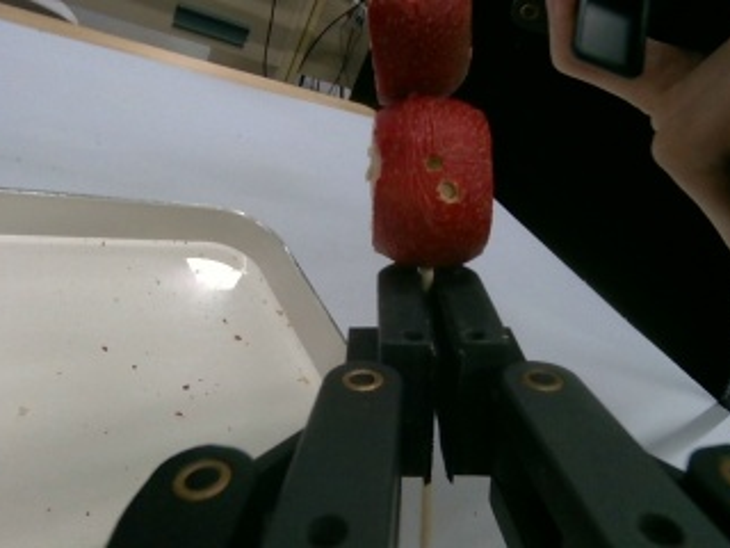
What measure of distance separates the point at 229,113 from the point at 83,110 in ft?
0.389

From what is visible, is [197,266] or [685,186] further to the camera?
[197,266]

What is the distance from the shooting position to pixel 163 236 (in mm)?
235

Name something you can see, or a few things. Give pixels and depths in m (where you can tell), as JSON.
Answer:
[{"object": "thin wooden skewer", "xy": [425, 517]}, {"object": "tray", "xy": [60, 343], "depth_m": 0.170}]

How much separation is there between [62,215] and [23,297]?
0.043 metres

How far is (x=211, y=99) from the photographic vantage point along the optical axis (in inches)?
15.71

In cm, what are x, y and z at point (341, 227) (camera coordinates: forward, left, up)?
(33.2, 1.6, 3.1)

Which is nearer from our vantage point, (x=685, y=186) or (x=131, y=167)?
(x=685, y=186)

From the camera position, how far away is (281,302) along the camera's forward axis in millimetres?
239

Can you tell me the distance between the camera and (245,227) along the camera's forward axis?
0.254m

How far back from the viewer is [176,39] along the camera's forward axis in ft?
5.104

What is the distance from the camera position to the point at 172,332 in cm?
19.6

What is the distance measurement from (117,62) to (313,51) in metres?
1.465

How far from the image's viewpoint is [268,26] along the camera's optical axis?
1.602 metres

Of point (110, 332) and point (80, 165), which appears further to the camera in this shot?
point (80, 165)

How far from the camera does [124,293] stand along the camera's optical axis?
20.1 cm

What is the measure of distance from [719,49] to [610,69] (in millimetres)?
25

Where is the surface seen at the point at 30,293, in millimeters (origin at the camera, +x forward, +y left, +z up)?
(181, 122, -7)
